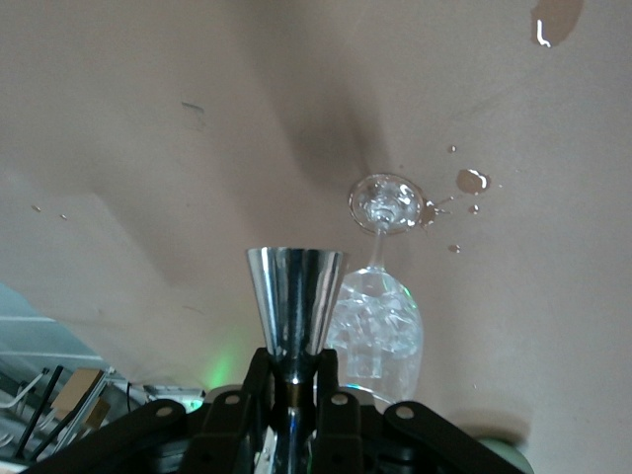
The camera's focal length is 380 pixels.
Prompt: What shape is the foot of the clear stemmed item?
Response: Round and flat, like a disc.

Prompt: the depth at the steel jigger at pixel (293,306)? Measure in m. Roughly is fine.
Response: 0.13

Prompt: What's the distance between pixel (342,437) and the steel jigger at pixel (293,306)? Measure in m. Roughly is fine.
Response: 0.05

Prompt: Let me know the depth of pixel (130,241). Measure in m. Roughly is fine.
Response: 0.48

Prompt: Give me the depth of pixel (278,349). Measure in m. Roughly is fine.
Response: 0.14

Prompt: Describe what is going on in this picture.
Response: A black gripper holds a shiny metal jigger near a stemmed glass with clear, ice-like pieces in it, on a pale surface with liquid spilled on it.

